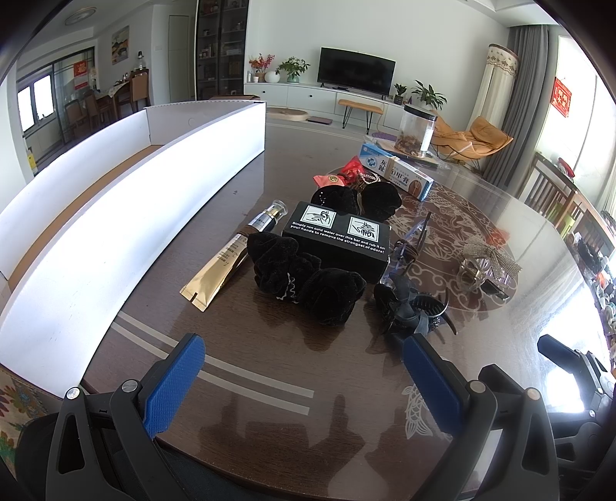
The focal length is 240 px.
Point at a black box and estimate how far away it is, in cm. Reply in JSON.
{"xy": [349, 242], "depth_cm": 21.1}
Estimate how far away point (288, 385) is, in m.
0.157
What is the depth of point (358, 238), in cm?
21.5
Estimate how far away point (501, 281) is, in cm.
20.1
